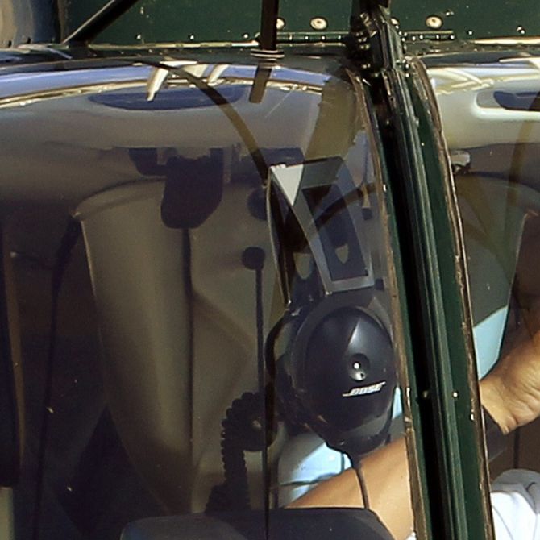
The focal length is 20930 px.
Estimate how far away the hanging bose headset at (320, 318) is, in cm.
1546.0
